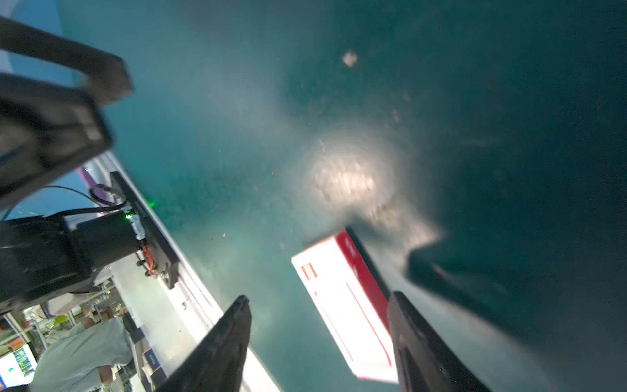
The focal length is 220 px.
On which side, left or right, of the fingers is the box @ (338, 288)? -> right
Along the approach direction, how far must the gripper still advance to reach the box @ (338, 288) (metres)? -> 0.018
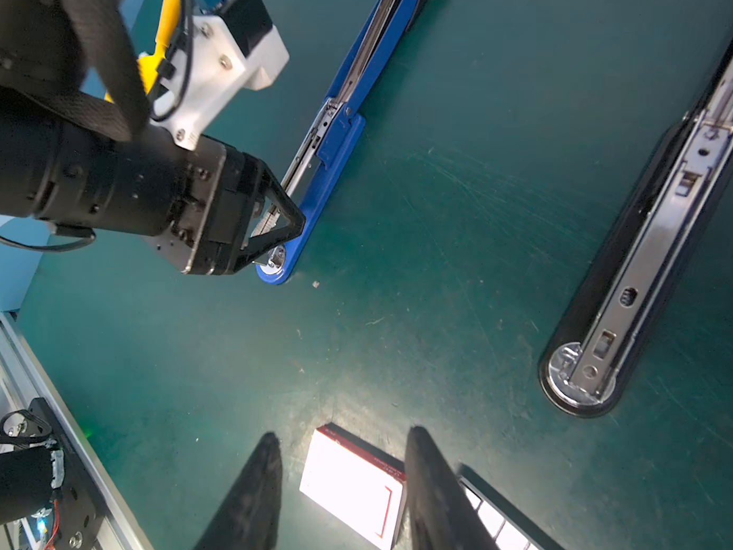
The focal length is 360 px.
On which side, left or right, of the fingers is the small white cardboard box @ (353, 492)? -> right
Along the approach direction, how far must the gripper still advance to reach the small white cardboard box (metres)? -> 0.073
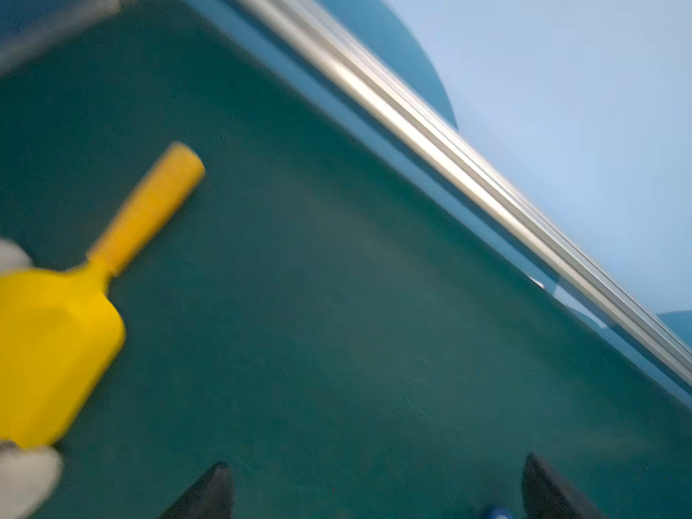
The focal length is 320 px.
On which side, left or right, of the fingers is the yellow scoop @ (18, 357)? -> left
Along the approach direction, how far must the gripper still advance to reach the yellow scoop @ (18, 357) (metres)? -> 0.077
